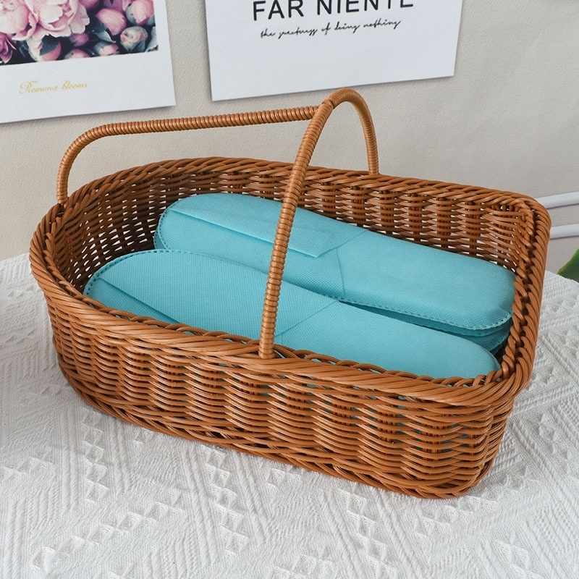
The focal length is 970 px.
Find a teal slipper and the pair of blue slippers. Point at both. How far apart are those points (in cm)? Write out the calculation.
Teal slipper: pixel (296, 313), depth ≈ 63.6 cm
Pair of blue slippers: pixel (316, 289), depth ≈ 68.8 cm
Offset across the image ≈ 2.2 cm
Depth offset = 68.8 - 63.6 = 5.2 cm
Distance = √(offset across the image² + depth offset²) = √(2.2² + 5.2²) = 5.6 cm
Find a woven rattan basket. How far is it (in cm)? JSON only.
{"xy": [280, 375], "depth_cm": 55.6}
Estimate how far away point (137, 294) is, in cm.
65.7
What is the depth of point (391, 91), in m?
0.900
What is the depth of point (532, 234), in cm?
68.0
